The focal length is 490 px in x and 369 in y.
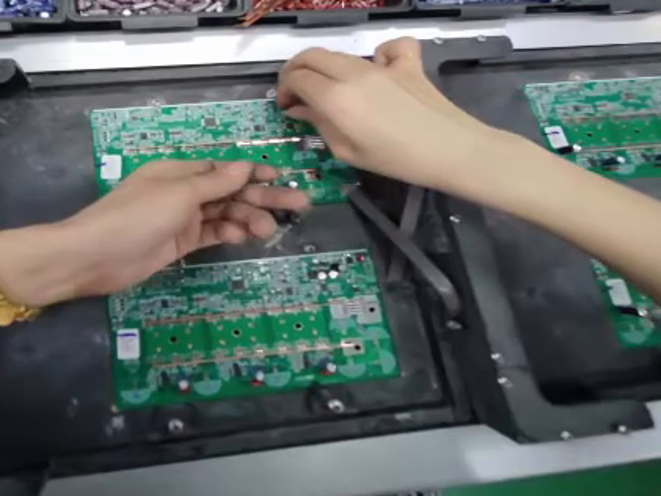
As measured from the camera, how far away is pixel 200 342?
0.303 m

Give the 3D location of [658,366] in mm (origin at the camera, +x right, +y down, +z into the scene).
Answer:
(183, 84, 392)

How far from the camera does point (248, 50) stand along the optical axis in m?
0.311

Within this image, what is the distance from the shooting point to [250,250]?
0.310 meters

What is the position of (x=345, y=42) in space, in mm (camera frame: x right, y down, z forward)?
(15, -187, 327)

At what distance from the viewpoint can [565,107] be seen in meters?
0.387

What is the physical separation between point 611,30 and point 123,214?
15.87 inches

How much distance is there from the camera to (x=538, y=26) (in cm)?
37.5

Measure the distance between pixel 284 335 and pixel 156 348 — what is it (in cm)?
7.6

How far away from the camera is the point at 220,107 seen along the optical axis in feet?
0.983

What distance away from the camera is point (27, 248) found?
182 millimetres

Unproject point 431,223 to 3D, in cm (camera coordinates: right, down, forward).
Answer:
(5.6, -2.1, 32.1)

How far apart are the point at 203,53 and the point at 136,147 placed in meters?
0.103

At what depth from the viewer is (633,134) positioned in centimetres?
40.4

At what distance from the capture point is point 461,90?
0.363 m
